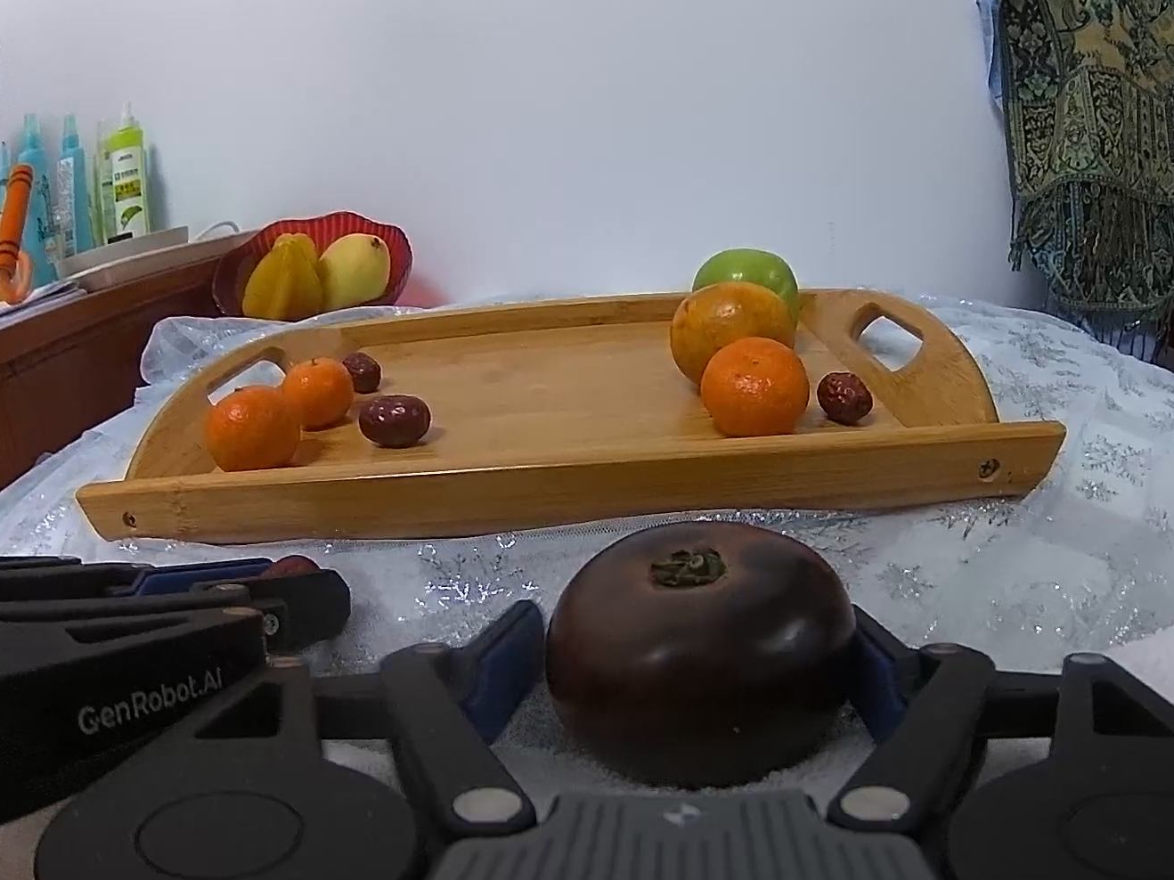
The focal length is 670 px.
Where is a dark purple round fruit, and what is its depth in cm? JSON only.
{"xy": [699, 644], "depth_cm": 10.4}
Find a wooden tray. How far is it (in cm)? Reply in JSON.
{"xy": [566, 411], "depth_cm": 28.5}
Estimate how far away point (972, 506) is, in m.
0.214
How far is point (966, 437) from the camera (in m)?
0.202
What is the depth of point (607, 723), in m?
0.105
